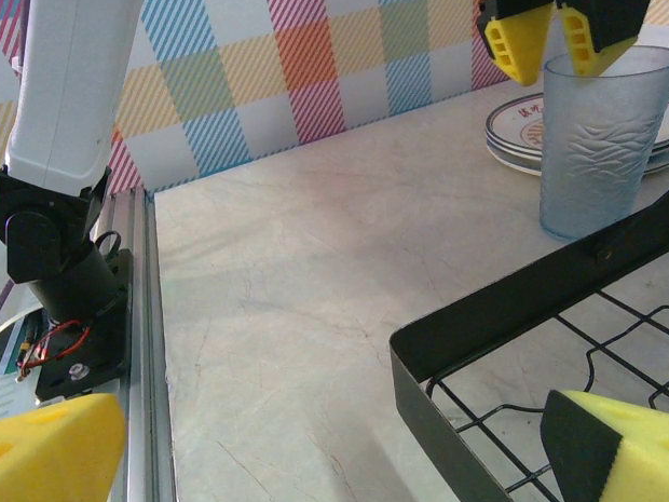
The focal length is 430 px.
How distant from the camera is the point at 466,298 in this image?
0.746ft

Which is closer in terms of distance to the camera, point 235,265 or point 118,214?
point 235,265

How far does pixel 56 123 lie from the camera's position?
11.34 inches

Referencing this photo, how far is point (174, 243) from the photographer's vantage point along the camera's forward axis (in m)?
0.492

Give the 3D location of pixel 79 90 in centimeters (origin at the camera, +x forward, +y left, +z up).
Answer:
(28.2, 17.3, 10.9)

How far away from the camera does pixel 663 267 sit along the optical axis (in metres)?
0.322

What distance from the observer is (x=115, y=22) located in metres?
0.269

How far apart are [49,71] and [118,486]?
0.267m

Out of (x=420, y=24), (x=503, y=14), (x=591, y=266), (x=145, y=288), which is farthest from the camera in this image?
(x=420, y=24)

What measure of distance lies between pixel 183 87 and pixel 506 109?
451 millimetres

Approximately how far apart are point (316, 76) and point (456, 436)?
0.633 metres

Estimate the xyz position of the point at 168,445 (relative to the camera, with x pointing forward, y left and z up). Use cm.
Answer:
(27.1, 10.8, -12.6)

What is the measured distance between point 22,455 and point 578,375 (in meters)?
0.284

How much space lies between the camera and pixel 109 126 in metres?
0.306

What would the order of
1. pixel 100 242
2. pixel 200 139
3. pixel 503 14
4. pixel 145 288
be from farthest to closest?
pixel 200 139
pixel 100 242
pixel 145 288
pixel 503 14

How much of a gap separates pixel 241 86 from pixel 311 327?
1.509 ft

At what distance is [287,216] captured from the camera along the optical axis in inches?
19.46

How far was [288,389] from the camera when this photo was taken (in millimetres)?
291

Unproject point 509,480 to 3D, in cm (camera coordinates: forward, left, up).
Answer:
(21.8, -9.1, -11.9)

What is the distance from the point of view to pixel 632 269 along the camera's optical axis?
0.284m

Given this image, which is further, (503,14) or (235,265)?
(235,265)

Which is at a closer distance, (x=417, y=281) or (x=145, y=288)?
(x=417, y=281)

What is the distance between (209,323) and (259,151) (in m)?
0.415
